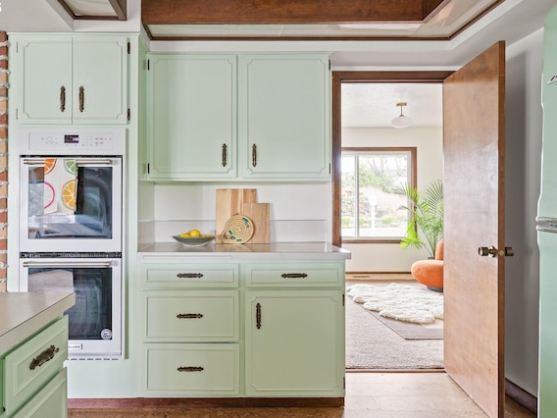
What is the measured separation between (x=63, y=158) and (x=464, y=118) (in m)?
2.44

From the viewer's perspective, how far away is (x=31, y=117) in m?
2.52

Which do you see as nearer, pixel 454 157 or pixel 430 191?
pixel 454 157

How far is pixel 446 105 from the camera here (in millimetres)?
3077

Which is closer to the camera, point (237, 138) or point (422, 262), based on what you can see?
point (237, 138)

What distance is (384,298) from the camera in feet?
17.6

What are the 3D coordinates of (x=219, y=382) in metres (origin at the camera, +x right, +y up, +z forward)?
(-0.35, -1.01, 2.54)

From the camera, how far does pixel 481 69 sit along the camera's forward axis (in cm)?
254

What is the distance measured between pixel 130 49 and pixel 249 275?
150 centimetres

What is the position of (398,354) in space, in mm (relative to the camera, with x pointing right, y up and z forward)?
(941, -1143, 3449)

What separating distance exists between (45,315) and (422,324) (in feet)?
12.5

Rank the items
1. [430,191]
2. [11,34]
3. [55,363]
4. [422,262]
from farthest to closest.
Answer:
1. [430,191]
2. [422,262]
3. [11,34]
4. [55,363]

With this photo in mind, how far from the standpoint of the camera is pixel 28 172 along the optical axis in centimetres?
250

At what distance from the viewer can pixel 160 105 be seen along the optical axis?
2.80 meters

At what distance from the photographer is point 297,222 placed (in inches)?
124

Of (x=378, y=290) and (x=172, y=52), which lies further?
(x=378, y=290)

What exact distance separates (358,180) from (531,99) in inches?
186

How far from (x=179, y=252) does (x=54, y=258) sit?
71 centimetres

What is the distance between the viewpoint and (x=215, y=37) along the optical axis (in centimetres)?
281

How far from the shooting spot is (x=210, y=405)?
8.52 feet

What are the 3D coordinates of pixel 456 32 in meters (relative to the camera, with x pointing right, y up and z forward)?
(1.12, 1.11, 2.79)

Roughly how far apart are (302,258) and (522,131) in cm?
158

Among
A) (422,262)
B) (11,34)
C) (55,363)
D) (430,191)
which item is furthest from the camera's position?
(430,191)
